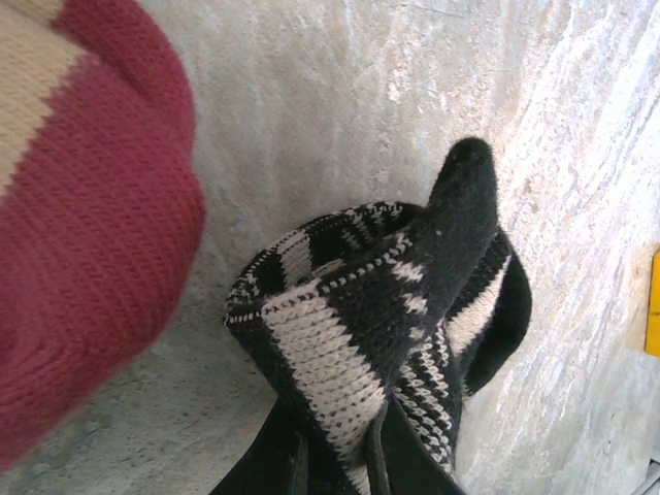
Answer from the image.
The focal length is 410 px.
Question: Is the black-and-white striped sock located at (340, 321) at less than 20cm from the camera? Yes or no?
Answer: Yes.

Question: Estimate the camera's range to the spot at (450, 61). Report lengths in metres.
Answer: 0.135m.

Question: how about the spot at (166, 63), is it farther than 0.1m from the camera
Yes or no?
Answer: No.

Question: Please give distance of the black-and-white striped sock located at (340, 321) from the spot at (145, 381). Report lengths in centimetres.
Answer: 5.6cm.

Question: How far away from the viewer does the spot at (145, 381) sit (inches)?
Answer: 3.6in.

